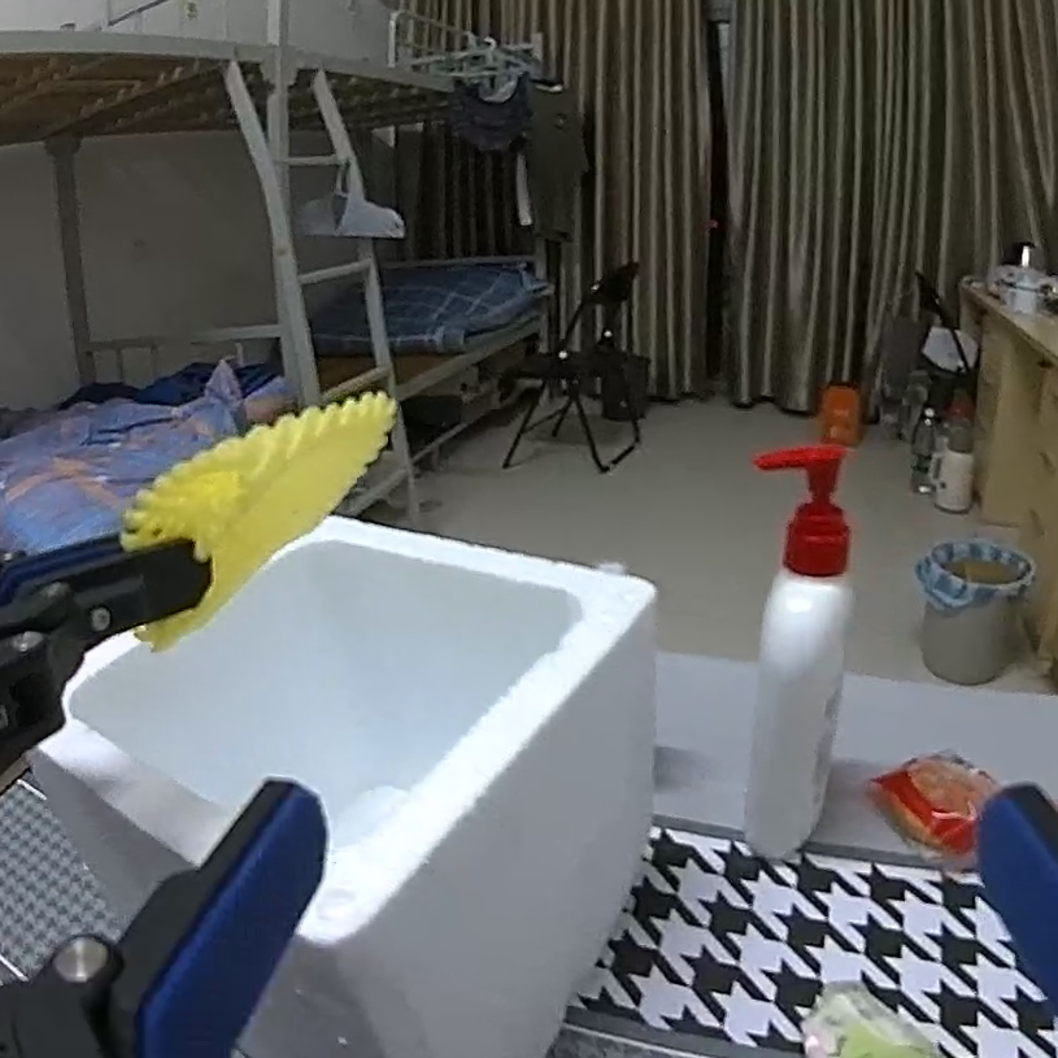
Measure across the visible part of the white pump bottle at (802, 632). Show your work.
Actual size ≈ 3.8 cm
Endpoints: (760, 632), (848, 634)
Apparent size = √((848 - 760)² + (634 - 632)²) = 88 px
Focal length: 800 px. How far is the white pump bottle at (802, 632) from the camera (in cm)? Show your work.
Depth = focal length · actual size / apparent size = 800 · 3.8 / 88 = 34.5 cm
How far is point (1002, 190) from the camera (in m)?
3.122
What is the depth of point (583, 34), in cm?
320.7
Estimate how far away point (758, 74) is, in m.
3.145
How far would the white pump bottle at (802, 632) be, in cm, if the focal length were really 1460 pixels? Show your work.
Depth = focal length · actual size / apparent size = 1460 · 3.8 / 88 = 63.0 cm
